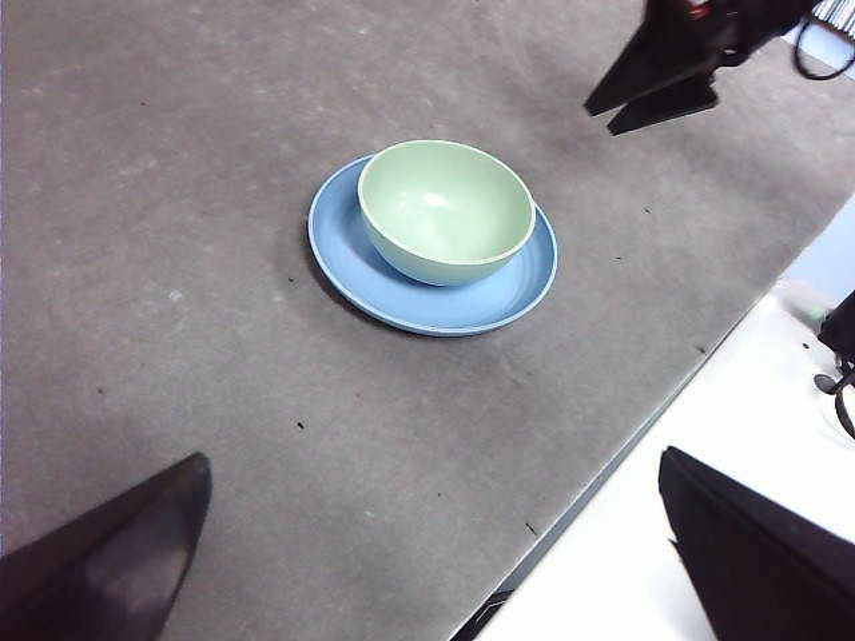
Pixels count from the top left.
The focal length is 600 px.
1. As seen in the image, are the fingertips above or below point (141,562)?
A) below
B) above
B)
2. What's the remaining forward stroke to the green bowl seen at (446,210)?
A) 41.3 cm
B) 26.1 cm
A)
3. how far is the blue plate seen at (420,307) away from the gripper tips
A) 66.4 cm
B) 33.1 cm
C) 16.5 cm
B)
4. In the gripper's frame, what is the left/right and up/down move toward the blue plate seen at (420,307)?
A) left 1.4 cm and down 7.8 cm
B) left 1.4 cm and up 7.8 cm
A)
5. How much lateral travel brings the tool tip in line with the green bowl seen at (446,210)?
right 0.7 cm
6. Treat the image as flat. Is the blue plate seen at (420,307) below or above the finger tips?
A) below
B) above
B)
